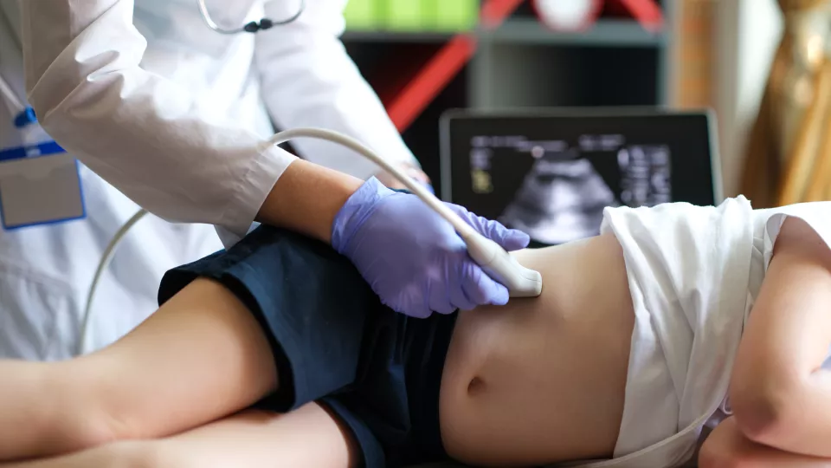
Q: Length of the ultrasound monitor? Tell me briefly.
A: 336 mm or so.
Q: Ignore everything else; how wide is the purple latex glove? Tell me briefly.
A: Close to 88 mm.
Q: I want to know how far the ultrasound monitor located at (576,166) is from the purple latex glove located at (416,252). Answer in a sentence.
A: I get 636 mm.
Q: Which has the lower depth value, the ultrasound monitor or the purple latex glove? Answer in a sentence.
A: The closer one is the purple latex glove.
